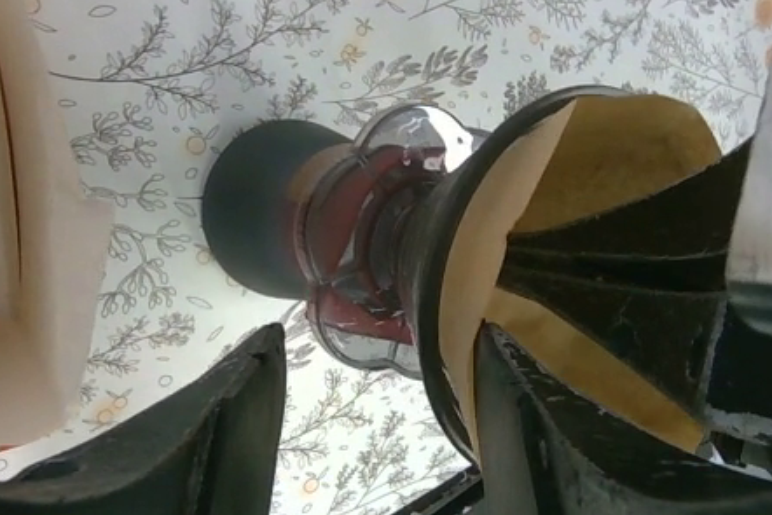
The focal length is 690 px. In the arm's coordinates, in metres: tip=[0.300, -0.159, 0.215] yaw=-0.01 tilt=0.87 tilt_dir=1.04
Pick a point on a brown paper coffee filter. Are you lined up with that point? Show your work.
Brown paper coffee filter: at (579, 152)
Going straight down, the gripper lands at: (160, 238)
Offset right in the image ≈ 0.067 m
Offset up in the image ≈ 0.041 m
Image right, in the arm's axes = (cos(yaw), sin(yaw)) = (cos(-0.01), sin(-0.01)) = (1.000, -0.010)
Image up, in the arm's axes = (-sin(yaw), cos(yaw)) = (0.010, 1.000)
Move = offset right × image right + offset up × image up = 0.067 × (1.000, -0.010) + 0.041 × (0.010, 1.000) = (0.067, 0.040) m
New position = tip + move = (0.300, -0.159) + (0.067, 0.040) = (0.367, -0.119) m
Length of the move = √(0.067² + 0.040²) = 0.078 m
Lined up (within 0.02 m)? 0.078 ≥ 0.02, so no
